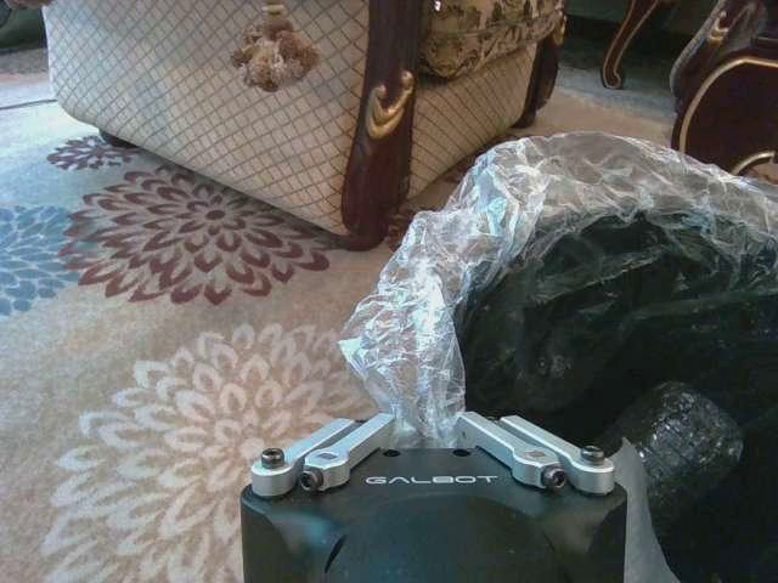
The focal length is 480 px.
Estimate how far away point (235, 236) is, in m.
0.943
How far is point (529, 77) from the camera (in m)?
1.291
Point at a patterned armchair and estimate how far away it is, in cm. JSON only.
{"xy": [417, 81], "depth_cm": 79.8}
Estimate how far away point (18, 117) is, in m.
1.327
